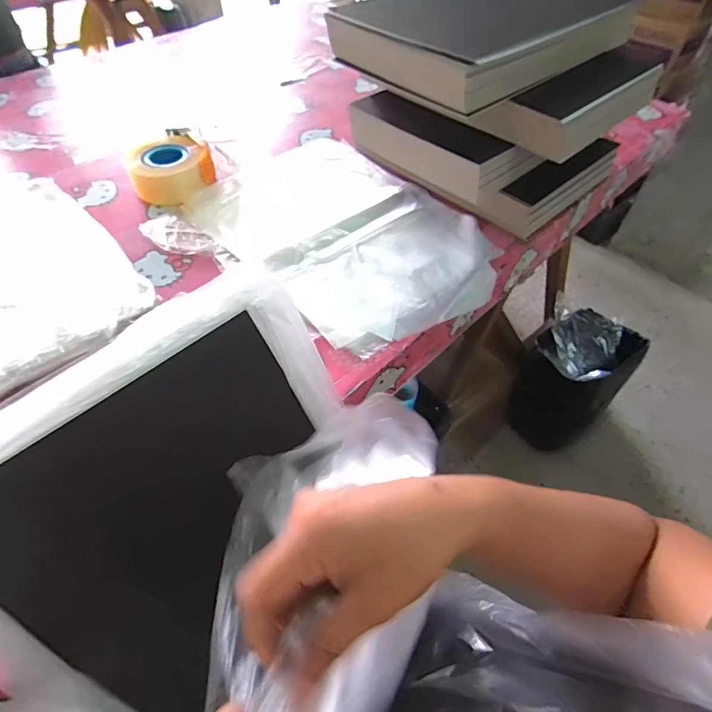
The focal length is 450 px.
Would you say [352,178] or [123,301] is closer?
[123,301]

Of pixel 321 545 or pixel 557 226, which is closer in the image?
pixel 321 545

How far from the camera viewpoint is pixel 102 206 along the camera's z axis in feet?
2.367

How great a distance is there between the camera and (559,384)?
52.96 inches

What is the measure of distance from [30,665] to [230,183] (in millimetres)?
675

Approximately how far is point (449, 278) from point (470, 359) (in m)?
0.740

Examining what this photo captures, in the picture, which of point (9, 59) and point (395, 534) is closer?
point (395, 534)

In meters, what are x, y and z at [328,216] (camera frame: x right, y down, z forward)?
(-0.044, -0.220, 0.711)

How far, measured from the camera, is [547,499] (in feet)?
0.888

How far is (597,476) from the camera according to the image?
1.336m

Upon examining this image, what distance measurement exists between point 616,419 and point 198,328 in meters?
1.426

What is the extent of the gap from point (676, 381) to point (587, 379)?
25.13 inches

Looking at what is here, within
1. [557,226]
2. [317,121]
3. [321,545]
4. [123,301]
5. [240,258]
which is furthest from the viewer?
[317,121]

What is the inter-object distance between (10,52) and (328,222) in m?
1.282

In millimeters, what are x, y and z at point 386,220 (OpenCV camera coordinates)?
(48, -210, 697)

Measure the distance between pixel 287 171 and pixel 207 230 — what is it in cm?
20.9

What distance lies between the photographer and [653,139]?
883mm

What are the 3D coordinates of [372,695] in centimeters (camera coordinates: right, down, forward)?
(0.8, 16.6, 22.0)

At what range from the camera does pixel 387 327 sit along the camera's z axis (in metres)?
0.566

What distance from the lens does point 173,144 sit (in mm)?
735

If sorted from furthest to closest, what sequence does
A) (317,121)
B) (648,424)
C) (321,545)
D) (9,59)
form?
(648,424), (9,59), (317,121), (321,545)

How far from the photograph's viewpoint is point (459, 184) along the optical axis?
0.634m

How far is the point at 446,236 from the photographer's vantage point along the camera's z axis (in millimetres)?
679
